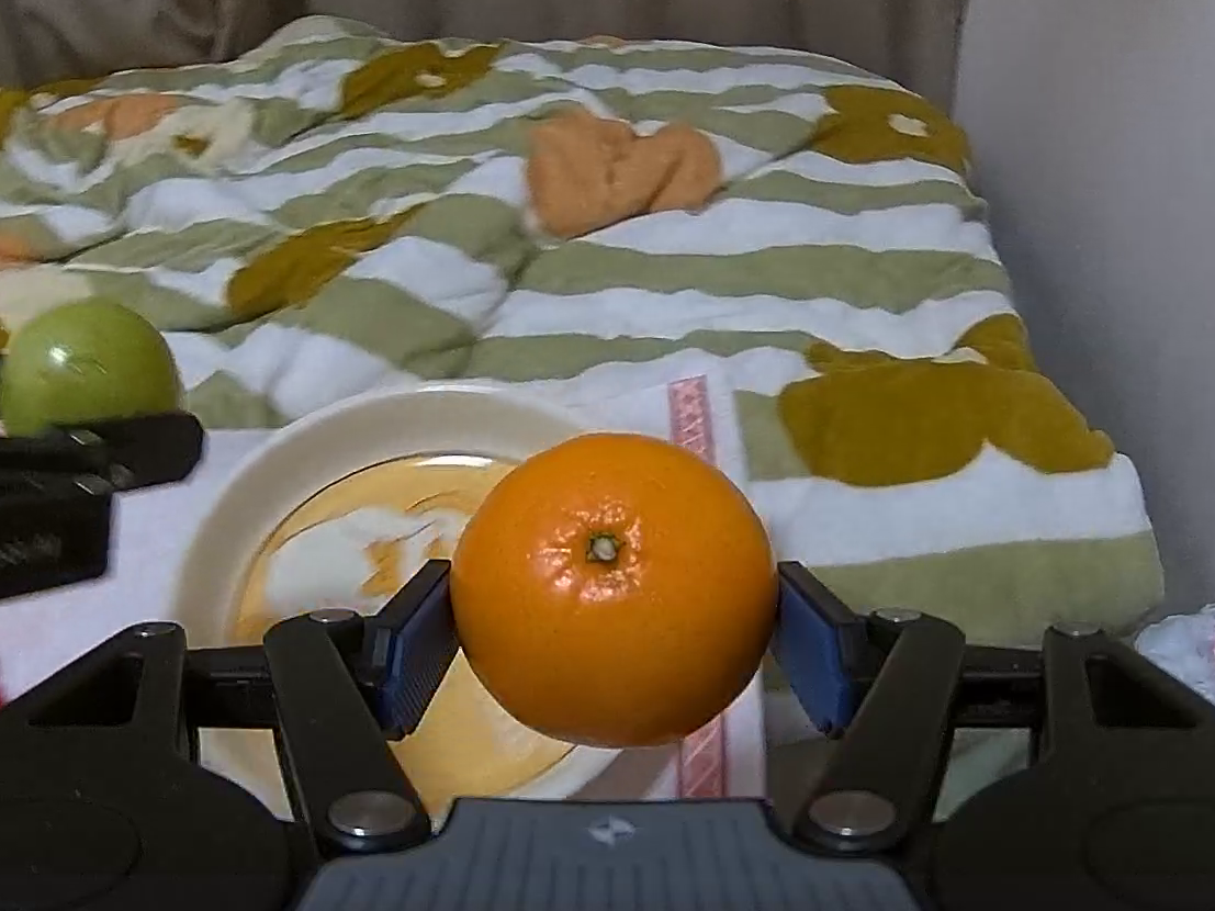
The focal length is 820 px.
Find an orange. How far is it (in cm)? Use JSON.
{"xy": [611, 576], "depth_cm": 11.3}
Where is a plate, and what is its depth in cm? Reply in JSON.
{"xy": [295, 537], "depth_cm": 32.8}
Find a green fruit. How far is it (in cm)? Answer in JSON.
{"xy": [81, 363], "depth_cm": 17.3}
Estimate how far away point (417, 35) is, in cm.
133.8
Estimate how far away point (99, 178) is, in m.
0.899
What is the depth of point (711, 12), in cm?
128.0
